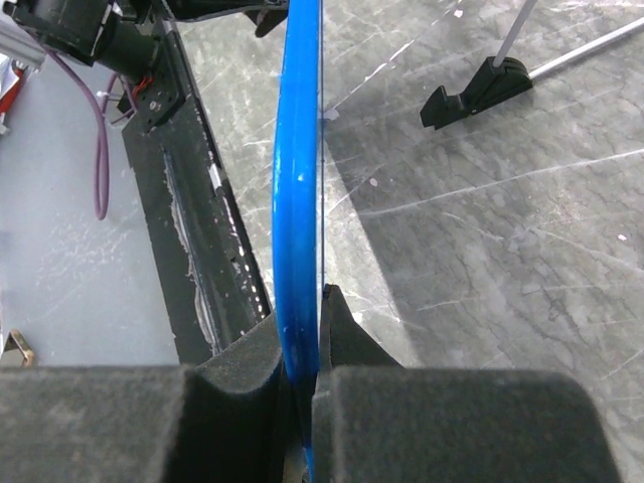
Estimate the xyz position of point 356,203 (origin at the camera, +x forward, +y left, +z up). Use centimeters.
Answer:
(35.2, -2.8, 3.0)

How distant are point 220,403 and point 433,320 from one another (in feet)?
0.903

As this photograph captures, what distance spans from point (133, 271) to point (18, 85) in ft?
1.838

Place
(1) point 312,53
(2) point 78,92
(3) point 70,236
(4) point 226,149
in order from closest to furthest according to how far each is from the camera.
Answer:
(1) point 312,53
(4) point 226,149
(3) point 70,236
(2) point 78,92

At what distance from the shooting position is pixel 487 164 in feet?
0.970

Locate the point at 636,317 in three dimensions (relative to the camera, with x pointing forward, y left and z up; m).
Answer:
(0.235, -0.174, -0.042)

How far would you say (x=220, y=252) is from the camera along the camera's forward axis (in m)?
0.432

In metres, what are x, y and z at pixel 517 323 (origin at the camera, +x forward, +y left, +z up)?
(0.269, -0.123, -0.051)

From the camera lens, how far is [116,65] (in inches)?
20.47

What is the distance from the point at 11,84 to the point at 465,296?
2.961 ft

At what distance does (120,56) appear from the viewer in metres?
0.512

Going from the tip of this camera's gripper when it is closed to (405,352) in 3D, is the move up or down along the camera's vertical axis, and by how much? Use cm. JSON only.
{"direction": "down", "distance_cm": 6.1}

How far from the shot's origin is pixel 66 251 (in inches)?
24.01

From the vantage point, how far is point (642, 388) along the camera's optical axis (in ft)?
0.749

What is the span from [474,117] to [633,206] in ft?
0.384

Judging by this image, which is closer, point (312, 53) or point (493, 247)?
point (312, 53)

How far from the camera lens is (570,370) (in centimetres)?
24.9

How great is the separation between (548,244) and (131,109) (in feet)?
1.700

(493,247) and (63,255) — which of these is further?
(63,255)

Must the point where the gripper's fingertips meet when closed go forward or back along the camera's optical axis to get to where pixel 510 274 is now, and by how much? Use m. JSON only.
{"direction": "forward", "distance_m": 0.127}

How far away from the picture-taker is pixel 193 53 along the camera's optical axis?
1.702ft

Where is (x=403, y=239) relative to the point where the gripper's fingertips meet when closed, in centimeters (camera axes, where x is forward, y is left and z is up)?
(17.4, -6.2, 1.9)

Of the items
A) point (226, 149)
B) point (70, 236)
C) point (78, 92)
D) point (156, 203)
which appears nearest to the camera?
point (226, 149)

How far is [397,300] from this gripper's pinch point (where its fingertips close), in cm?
18.0

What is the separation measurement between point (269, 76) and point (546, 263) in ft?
1.025

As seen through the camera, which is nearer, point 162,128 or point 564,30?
point 564,30

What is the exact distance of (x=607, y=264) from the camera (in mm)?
247
